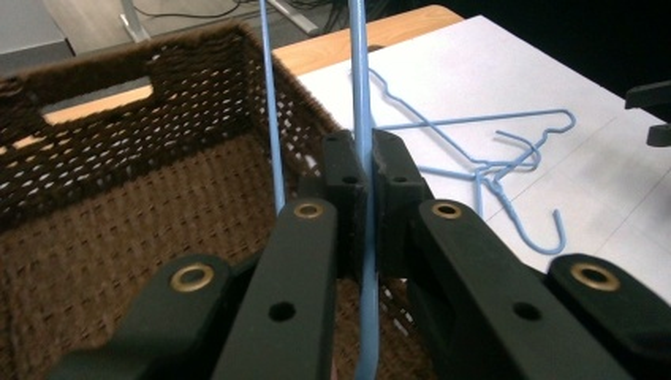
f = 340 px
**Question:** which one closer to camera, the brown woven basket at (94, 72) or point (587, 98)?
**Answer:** the brown woven basket at (94, 72)

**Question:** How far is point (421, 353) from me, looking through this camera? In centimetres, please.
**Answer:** approx. 26.6 centimetres

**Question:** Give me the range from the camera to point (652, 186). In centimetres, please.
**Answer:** approx. 42.3 centimetres

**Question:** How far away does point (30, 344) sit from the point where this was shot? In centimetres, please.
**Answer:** approx. 23.6 centimetres

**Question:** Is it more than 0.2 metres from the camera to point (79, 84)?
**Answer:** yes

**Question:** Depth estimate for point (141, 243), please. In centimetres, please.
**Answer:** approx. 29.0 centimetres

